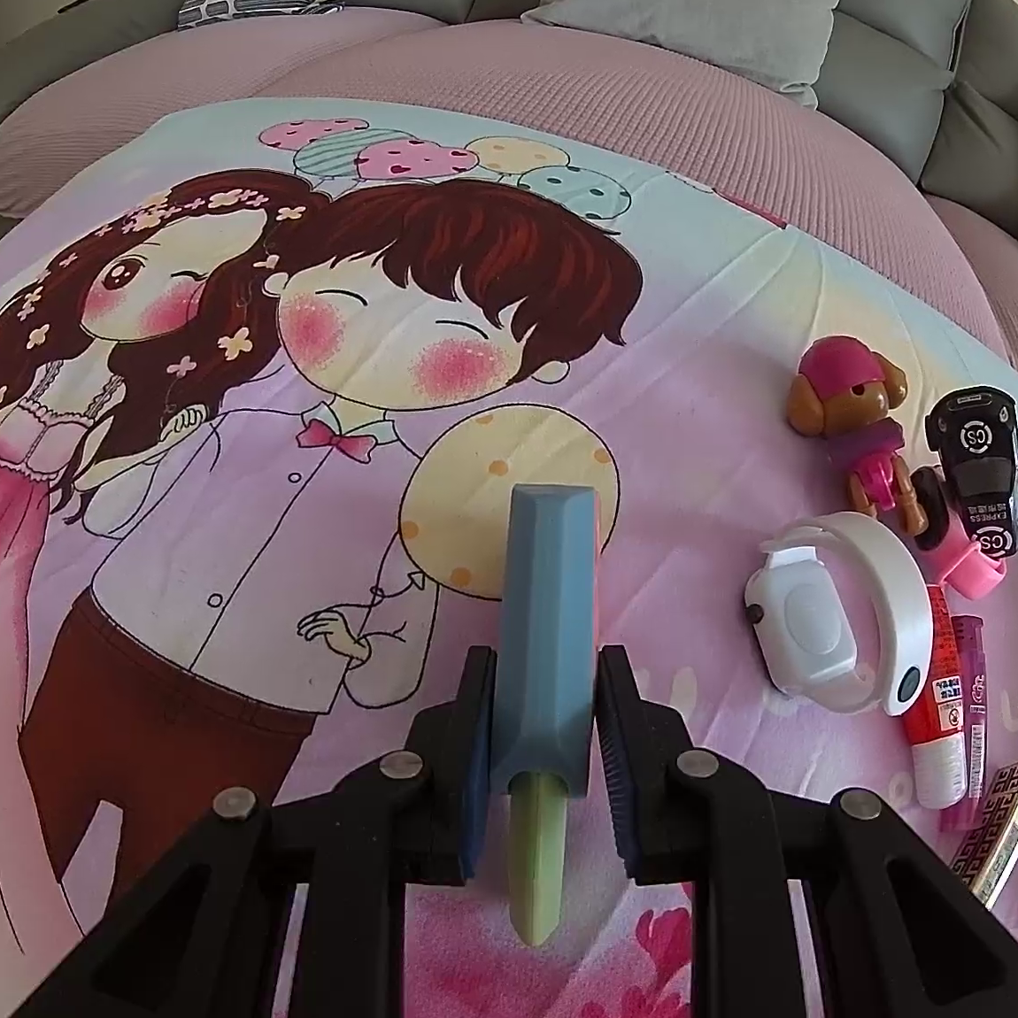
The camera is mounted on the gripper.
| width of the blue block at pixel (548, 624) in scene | 1.8 centimetres |
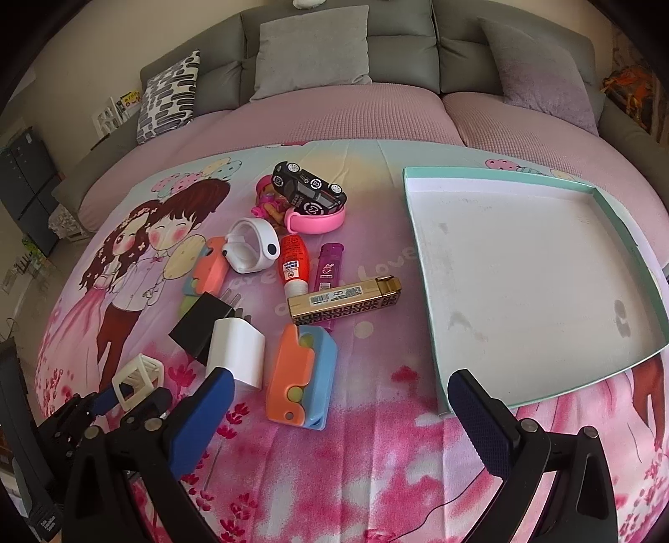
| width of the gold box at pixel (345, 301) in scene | 2.2 centimetres |
